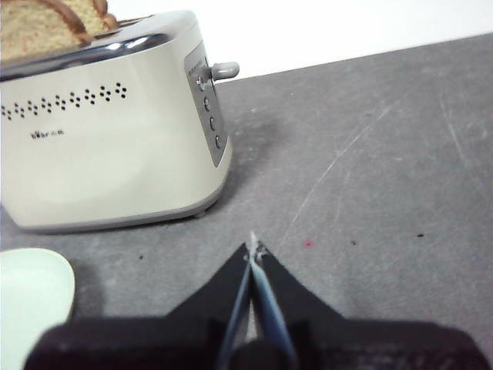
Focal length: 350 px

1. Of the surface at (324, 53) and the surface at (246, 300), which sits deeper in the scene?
It's the surface at (324, 53).
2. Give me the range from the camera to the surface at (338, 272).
It's 26.8 cm away.
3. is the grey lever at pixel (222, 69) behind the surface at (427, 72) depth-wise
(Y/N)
N
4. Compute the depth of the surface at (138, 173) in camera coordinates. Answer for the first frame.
Approximately 32.2 cm.
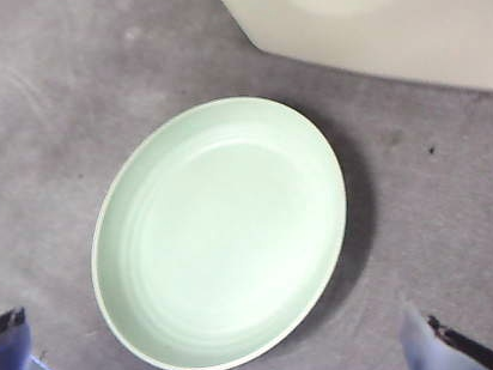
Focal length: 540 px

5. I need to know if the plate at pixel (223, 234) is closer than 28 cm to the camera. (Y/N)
N
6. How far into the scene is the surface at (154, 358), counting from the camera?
Estimated at 34.8 cm.
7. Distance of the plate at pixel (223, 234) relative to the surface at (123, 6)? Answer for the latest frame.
Best guess: 29.2 cm.
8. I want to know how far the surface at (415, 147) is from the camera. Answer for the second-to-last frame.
The surface at (415, 147) sits about 39.2 cm away.
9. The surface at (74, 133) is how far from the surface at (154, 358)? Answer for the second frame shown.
Close to 25.2 cm.
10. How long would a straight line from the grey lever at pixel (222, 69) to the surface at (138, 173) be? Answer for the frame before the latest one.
I'd say 13.6 cm.
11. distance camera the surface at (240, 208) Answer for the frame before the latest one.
Approximately 36.3 cm.
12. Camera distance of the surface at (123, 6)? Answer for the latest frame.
54.9 cm, roughly.
